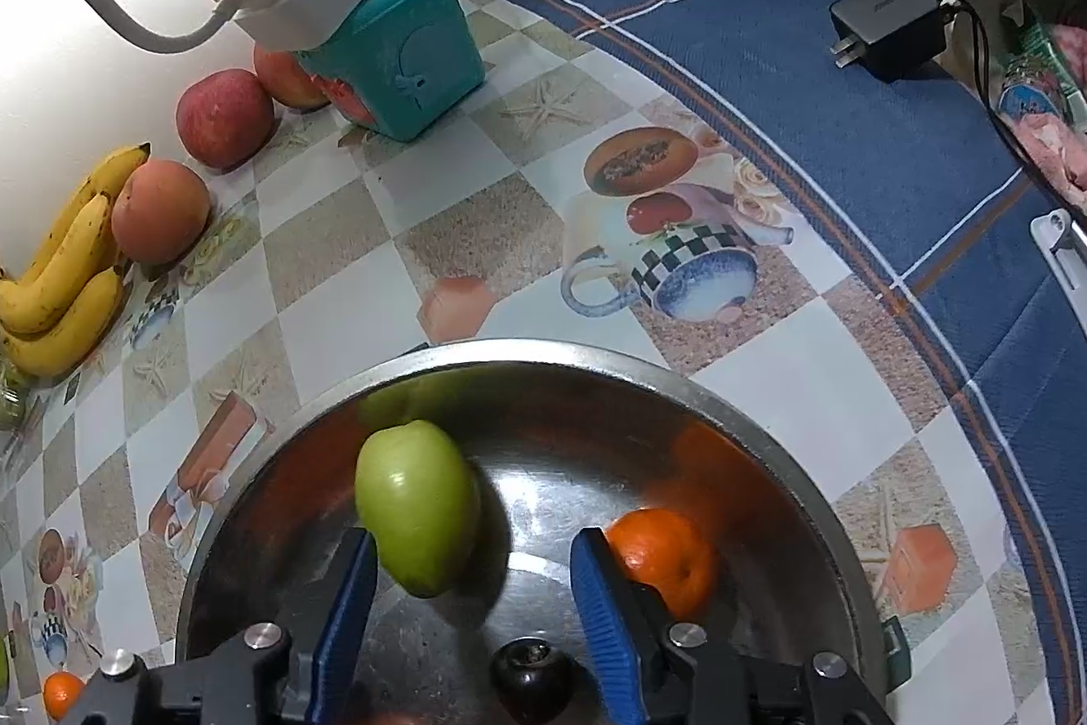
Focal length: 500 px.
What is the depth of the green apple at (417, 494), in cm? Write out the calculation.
Real size ≈ 4.9 cm
Edge pixels: (386, 429), (457, 577)
Size in pixels = √((457 - 386)² + (577 - 429)²) = 164 px
Depth = focal length · real size / size in pixels = 500 · 4.9 / 164 = 14.9 cm
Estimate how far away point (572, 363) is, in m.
0.138
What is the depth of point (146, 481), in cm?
23.7
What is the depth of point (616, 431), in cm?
14.4
